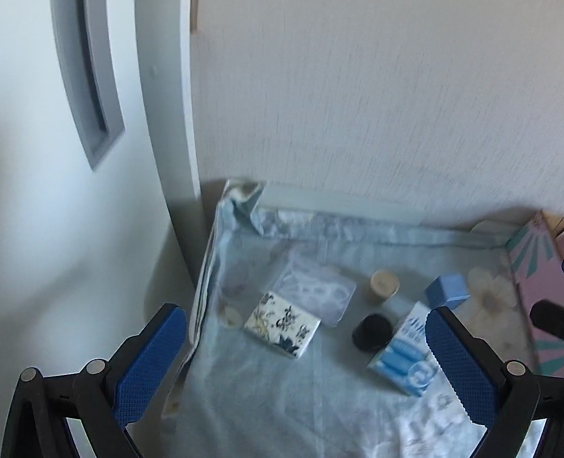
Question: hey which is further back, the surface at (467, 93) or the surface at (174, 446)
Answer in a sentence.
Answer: Between the surface at (467, 93) and the surface at (174, 446), the more distant from the lens is the surface at (467, 93).

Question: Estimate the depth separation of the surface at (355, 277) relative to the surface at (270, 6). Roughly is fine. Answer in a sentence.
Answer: Seen from the camera, the surface at (355, 277) lies further off than the surface at (270, 6) by about 14 centimeters.

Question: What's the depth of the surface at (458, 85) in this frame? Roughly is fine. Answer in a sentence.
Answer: In camera coordinates, the surface at (458, 85) has a depth of 24 centimeters.

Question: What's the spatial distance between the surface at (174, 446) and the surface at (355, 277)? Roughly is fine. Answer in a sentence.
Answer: The segment joining the surface at (174, 446) and the surface at (355, 277) has a length of 30 centimeters.

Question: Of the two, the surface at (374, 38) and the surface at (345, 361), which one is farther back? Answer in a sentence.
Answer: Checking the surface at (374, 38) against the surface at (345, 361), the farther from the camera turns out to be the surface at (345, 361).

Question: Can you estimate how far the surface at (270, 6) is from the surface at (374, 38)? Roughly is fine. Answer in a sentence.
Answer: Between the surface at (374, 38) and the surface at (270, 6), the distance is 11 centimeters.

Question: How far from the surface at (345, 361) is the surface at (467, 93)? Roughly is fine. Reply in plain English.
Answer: Straight-line distance, the surface at (467, 93) to the surface at (345, 361): 34 centimeters.

